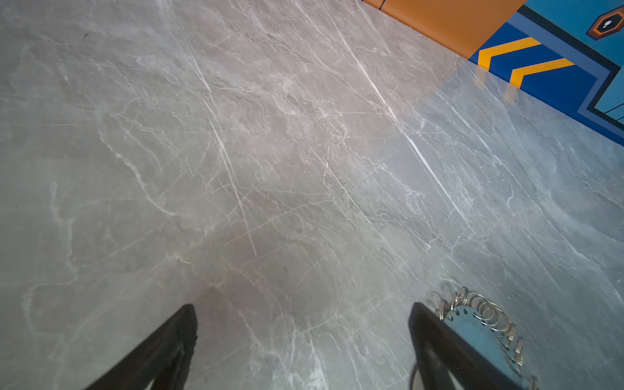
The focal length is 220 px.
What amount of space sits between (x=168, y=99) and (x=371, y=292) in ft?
0.767

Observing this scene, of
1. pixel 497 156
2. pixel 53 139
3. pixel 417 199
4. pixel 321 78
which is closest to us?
pixel 53 139

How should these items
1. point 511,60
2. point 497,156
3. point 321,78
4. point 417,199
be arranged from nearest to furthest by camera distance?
1. point 417,199
2. point 321,78
3. point 497,156
4. point 511,60

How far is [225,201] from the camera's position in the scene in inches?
6.88

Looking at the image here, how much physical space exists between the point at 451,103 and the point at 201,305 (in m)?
0.390

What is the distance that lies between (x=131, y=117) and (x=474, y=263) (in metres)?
0.343

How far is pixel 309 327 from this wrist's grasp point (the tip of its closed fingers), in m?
0.078

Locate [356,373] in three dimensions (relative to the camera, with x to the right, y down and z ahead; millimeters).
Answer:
(37, 123, 157)

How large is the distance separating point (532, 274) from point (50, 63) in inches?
19.66

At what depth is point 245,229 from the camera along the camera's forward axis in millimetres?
171

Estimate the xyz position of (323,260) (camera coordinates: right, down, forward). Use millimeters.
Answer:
(16, 54, 180)

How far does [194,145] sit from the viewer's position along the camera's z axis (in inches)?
7.25

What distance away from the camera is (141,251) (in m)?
0.146

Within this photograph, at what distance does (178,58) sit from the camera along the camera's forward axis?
0.692 feet

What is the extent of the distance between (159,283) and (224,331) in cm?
5.2

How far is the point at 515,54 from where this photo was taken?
410mm

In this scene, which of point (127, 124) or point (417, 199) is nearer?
point (127, 124)

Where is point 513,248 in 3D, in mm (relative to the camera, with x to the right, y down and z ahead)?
(241, 63, 252)

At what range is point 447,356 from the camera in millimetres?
71

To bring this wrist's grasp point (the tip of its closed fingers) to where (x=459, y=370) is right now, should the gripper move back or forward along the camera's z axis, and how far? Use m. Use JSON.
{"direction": "back", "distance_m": 0.028}

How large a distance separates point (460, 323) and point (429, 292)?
0.037 metres

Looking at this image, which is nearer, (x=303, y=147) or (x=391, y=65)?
(x=303, y=147)

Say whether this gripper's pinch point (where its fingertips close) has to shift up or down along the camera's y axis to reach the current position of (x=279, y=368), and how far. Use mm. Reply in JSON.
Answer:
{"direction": "down", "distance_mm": 60}

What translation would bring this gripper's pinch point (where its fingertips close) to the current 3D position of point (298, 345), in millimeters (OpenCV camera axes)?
(-3, 51, 59)

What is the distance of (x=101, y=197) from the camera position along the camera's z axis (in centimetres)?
15.1

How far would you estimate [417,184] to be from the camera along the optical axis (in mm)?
244

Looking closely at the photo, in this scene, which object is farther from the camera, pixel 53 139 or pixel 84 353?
pixel 53 139
